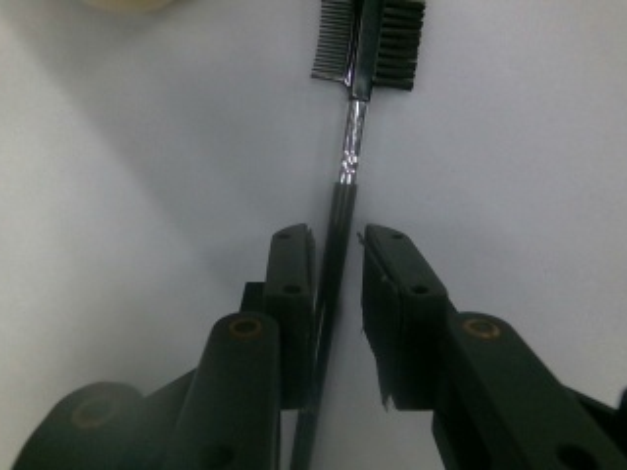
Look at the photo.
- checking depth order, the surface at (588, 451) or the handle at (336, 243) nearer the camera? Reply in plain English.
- The surface at (588, 451) is in front.
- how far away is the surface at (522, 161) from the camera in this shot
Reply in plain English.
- Maybe 112 mm.
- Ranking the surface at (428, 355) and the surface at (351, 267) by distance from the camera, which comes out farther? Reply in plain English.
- The surface at (351, 267) is deeper.
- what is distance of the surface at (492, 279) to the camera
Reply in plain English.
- Somewhere near 117 mm.
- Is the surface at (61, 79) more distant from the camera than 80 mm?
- yep
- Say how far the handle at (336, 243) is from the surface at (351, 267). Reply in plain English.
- My estimate is 8 mm.
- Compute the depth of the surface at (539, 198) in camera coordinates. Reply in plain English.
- It's about 113 mm away.
